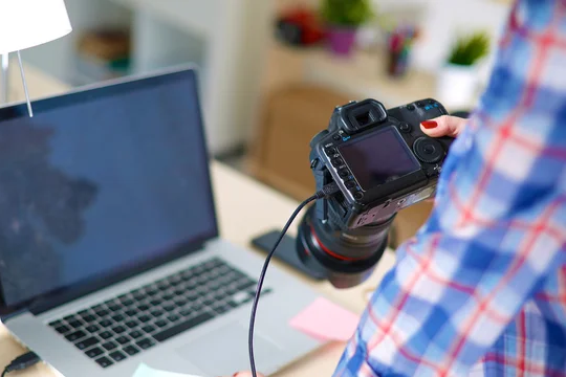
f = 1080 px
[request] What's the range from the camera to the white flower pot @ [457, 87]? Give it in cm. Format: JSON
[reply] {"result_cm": 243.1}
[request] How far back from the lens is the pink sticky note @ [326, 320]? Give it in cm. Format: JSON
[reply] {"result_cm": 133.2}
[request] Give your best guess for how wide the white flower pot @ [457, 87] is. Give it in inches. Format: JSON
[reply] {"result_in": 4.1}
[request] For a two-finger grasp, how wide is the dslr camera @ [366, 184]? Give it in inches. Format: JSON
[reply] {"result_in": 4.8}
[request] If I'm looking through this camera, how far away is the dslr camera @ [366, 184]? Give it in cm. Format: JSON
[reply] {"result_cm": 110.5}
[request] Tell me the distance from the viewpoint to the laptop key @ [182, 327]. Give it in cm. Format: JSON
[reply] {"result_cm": 128.8}
